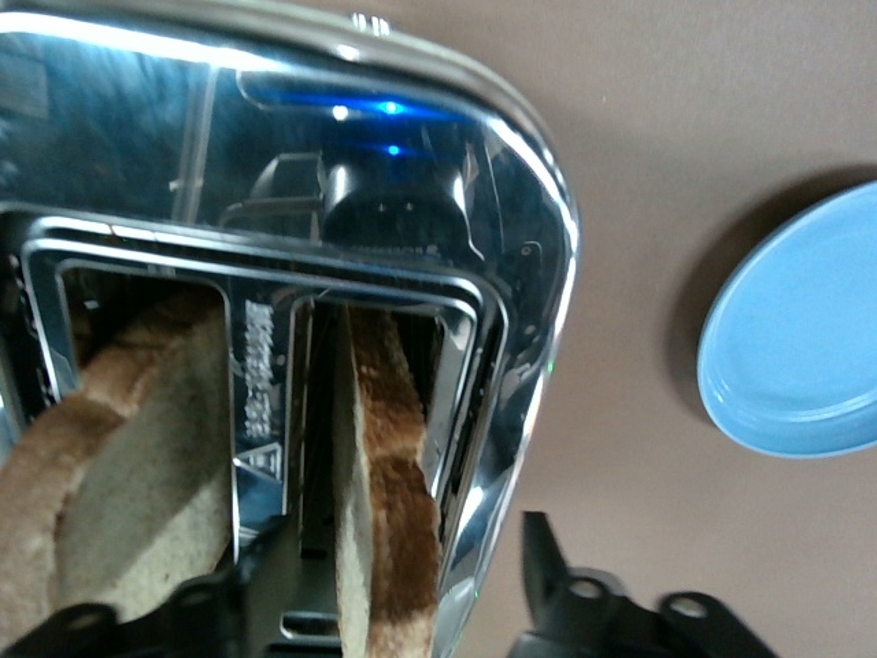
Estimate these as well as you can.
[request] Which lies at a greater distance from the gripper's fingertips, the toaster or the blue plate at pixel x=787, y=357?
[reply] The blue plate.
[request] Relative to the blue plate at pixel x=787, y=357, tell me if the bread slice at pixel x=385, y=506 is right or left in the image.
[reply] Left.
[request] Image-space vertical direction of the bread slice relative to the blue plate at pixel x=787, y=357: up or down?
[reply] Down.
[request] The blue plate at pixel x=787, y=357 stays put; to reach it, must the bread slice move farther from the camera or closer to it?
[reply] Farther.
